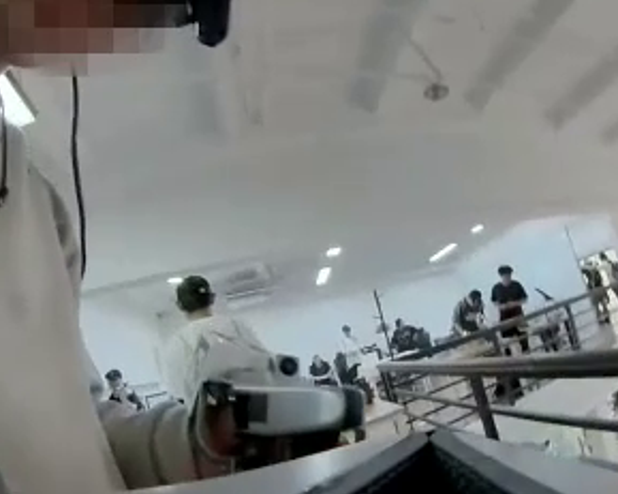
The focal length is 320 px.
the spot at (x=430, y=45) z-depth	2805 mm
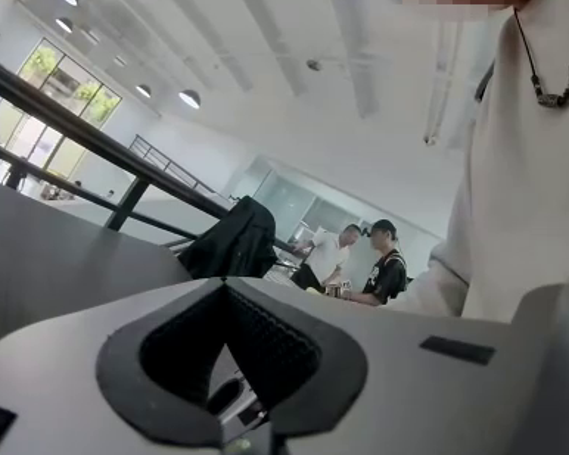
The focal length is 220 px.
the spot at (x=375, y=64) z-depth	2574 mm
